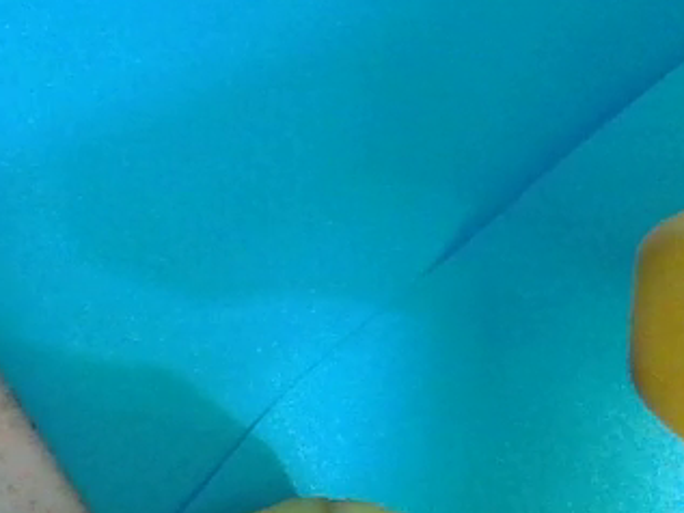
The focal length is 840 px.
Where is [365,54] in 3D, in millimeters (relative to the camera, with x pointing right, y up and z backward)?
(3, 23, -94)

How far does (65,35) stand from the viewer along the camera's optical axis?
0.260 feet

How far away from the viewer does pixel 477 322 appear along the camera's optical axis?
0.320 ft

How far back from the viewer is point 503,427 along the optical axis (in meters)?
0.098

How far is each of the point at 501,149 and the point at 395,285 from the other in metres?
0.021

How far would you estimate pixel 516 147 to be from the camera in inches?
3.91

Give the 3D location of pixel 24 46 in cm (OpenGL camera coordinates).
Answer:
(-3.0, 2.0, -7.8)

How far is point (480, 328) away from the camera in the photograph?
98 millimetres

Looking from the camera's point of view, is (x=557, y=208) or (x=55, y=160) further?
(x=557, y=208)

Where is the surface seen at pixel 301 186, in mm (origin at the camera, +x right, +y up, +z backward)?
(-4, 8, -91)

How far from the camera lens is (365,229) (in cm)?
9.4

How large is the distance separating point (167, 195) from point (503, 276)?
0.040 m

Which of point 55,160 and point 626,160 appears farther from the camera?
point 626,160

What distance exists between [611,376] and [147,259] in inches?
2.22

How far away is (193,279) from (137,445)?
0.69 inches

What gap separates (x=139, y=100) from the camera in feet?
0.271

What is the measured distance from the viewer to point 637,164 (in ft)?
0.329

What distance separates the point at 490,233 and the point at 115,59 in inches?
1.81

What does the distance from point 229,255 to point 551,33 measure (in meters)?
0.047

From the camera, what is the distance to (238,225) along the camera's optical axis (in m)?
0.088
